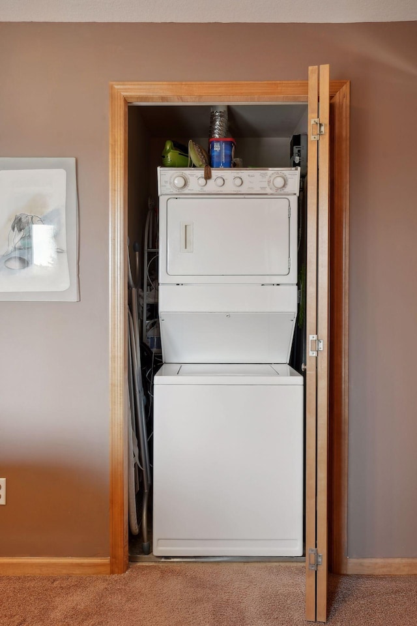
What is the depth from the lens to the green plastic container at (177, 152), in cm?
260.7
